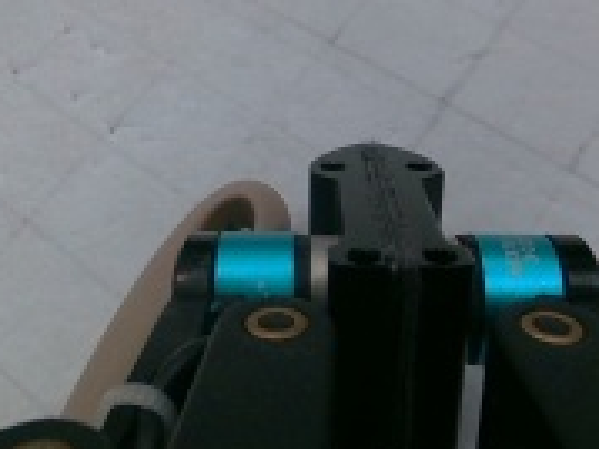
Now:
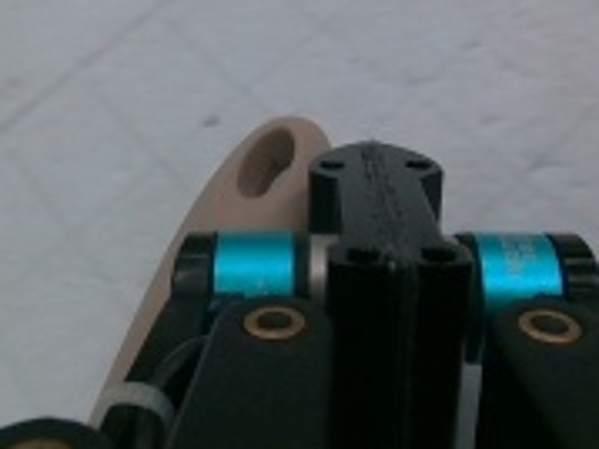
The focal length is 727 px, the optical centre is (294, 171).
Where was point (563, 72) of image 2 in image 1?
[139, 43]
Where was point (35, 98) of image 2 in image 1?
out of view
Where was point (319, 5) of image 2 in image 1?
out of view
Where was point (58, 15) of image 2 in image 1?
out of view
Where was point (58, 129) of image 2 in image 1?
out of view
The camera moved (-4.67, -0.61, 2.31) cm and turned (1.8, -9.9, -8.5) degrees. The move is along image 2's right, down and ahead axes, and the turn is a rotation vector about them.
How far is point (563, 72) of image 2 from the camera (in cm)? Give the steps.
In image 1: (139, 43)
Lens distortion: small
Corrected for the turn = (139, 43) rotated by (-1.8, 9.9, 8.5) degrees = (285, 57)
Disparity in x = 285 - 563 = -278 px
Pixels from centre = 285 - 294 = -9 px
Depth = (focal length * move right - pixels from centre * move ahead) / disparity = (727 * (-4.67) - (-9) * 2.31) / (-278) = (-3395.09 - (-20.79)) / (-278) = -3374.3 / (-278) = 12.1 cm
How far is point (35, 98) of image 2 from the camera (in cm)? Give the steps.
In image 1: out of view, so can't triangulate
Depth ≈ 14.2 cm
